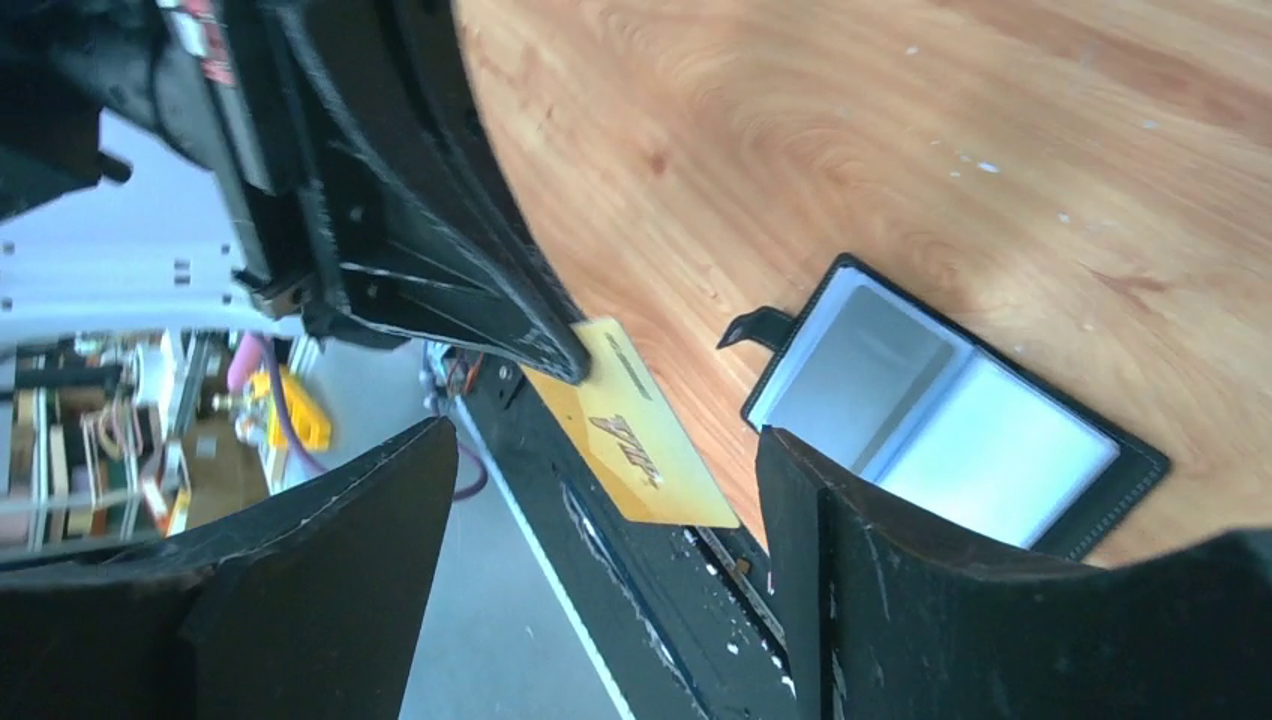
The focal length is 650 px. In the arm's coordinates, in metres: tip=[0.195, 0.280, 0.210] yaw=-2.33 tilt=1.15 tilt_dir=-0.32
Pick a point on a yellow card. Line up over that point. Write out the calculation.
Yellow card: at (615, 416)
Where the gripper would land: (914, 423)
Offset right in the image ≈ -0.040 m
Offset up in the image ≈ 0.005 m
Image right, in the arm's axes = (cos(yaw), sin(yaw)) = (cos(-2.33), sin(-2.33)) = (-0.688, -0.725)
Image up, in the arm's axes = (-sin(yaw), cos(yaw)) = (0.725, -0.688)
Move = offset right × image right + offset up × image up = -0.040 × (-0.688, -0.725) + 0.005 × (0.725, -0.688) = (0.031, 0.026) m
Target = tip + move = (0.195, 0.280) + (0.031, 0.026) = (0.226, 0.306) m
Length of the move = √(0.031² + 0.026²) = 0.040 m
Lined up before moving (within 0.02 m)? 0.040 ≥ 0.02, so no
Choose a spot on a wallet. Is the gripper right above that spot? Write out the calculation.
Wallet: at (890, 389)
Where the gripper would land: (914, 423)
Offset right in the image ≈ -0.010 m
Offset up in the image ≈ 0.015 m
Image right, in the arm's axes = (cos(yaw), sin(yaw)) = (cos(-2.33), sin(-2.33)) = (-0.688, -0.725)
Image up, in the arm's axes = (-sin(yaw), cos(yaw)) = (0.725, -0.688)
Move = offset right × image right + offset up × image up = -0.010 × (-0.688, -0.725) + 0.015 × (0.725, -0.688) = (0.018, -0.003) m
Target = tip + move = (0.195, 0.280) + (0.018, -0.003) = (0.213, 0.277) m
Length of the move = √(0.018² + (-0.003)²) = 0.018 m
Lined up (within 0.02 m)? 0.018 < 0.02, so yes
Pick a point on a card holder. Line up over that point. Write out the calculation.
Card holder: at (1137, 468)
Where the gripper would land: (914, 423)
Offset right in the image ≈ 0.077 m
Offset up in the image ≈ -0.017 m
Image right, in the arm's axes = (cos(yaw), sin(yaw)) = (cos(-2.33), sin(-2.33)) = (-0.688, -0.725)
Image up, in the arm's axes = (-sin(yaw), cos(yaw)) = (0.725, -0.688)
Move = offset right × image right + offset up × image up = 0.077 × (-0.688, -0.725) + (-0.017) × (0.725, -0.688) = (-0.065, -0.044) m
Target = tip + move = (0.195, 0.280) + (-0.065, -0.044) = (0.130, 0.236) m
Length of the move = √((-0.065)² + (-0.044)²) = 0.078 m
Lined up before moving (within 0.02 m)? 0.078 ≥ 0.02, so no
